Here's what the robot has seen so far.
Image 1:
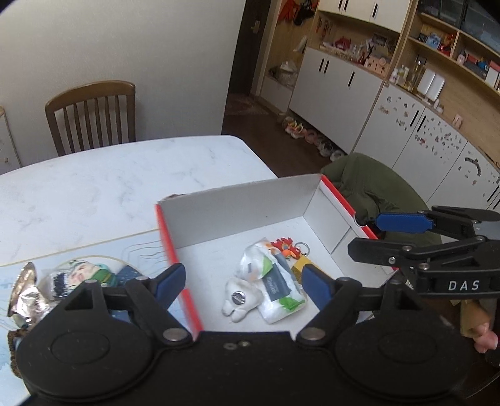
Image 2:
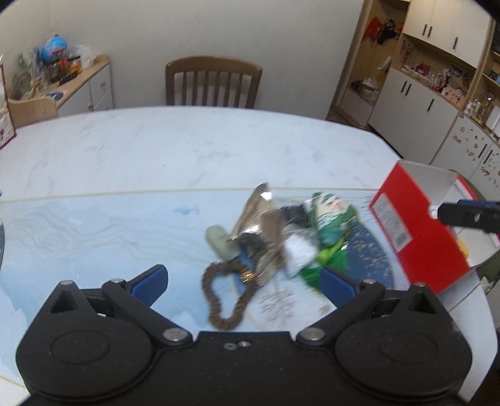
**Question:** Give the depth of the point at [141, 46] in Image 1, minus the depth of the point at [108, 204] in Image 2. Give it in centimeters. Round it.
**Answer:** 51 cm

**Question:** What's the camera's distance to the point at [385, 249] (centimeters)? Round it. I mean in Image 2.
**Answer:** 32 cm

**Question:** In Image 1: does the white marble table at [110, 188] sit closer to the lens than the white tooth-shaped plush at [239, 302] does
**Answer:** No

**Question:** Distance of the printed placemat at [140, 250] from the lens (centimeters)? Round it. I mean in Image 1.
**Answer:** 34 cm

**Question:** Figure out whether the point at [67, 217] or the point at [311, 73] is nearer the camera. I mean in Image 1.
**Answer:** The point at [67, 217]

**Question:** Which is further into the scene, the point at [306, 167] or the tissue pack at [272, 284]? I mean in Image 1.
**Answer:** The point at [306, 167]

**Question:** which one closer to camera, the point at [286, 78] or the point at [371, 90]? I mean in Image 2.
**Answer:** The point at [286, 78]

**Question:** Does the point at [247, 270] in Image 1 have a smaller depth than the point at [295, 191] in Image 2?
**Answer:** Yes

